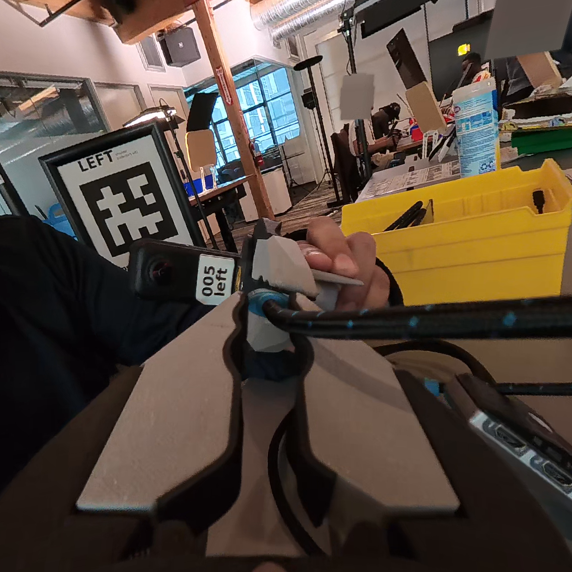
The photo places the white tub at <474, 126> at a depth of 90.2 cm.
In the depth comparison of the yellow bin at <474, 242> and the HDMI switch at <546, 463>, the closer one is the HDMI switch.
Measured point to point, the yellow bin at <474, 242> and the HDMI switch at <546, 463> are 26.4 cm apart.
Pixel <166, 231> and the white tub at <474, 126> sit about 71.8 cm from each other.
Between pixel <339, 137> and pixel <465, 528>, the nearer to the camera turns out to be pixel <465, 528>.
